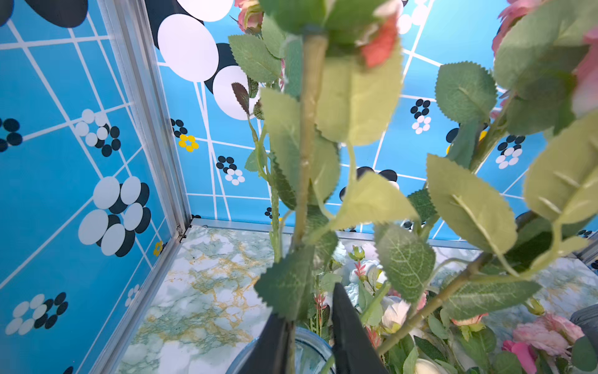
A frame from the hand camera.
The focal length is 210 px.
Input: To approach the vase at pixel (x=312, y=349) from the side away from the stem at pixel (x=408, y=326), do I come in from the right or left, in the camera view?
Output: Left
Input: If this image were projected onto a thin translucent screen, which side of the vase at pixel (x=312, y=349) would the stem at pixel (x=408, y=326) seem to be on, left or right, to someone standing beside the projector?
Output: Right
